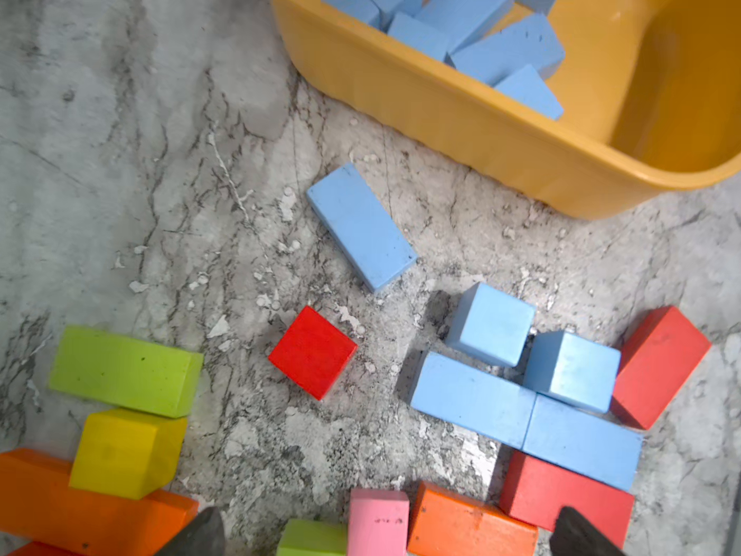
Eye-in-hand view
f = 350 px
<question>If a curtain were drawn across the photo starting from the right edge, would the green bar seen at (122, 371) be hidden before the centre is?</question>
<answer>no</answer>
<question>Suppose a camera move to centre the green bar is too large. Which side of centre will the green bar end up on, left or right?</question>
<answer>right</answer>
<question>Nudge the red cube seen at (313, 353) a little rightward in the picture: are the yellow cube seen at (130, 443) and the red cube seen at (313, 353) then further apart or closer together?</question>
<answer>further apart</answer>
